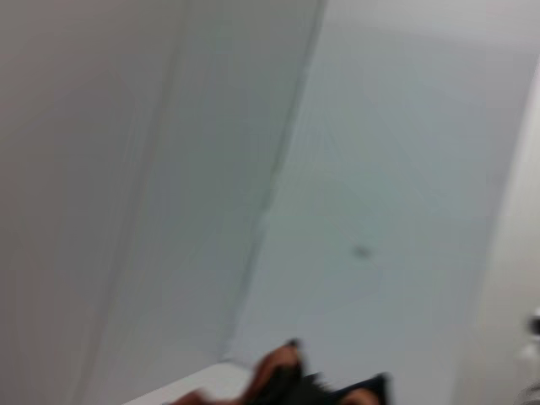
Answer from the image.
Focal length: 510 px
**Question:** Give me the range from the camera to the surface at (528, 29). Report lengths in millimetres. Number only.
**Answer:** 805

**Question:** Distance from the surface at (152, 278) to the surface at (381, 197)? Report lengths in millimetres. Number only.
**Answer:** 408

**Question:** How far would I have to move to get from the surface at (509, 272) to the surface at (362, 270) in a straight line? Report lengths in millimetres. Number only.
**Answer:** 698

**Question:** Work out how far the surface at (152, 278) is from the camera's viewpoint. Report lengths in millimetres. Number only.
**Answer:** 673

